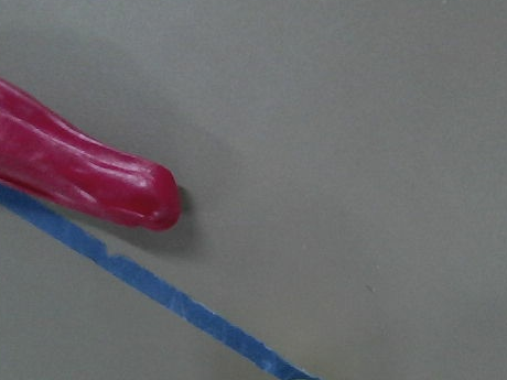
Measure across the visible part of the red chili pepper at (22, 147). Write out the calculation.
True size ≈ 3.5 cm
Edges: (11, 187), (37, 101)
Apparent size = √((37 − 11)² + (187 − 101)²) = 90 px
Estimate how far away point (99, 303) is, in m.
0.220
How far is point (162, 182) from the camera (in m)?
0.193
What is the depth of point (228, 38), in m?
0.203
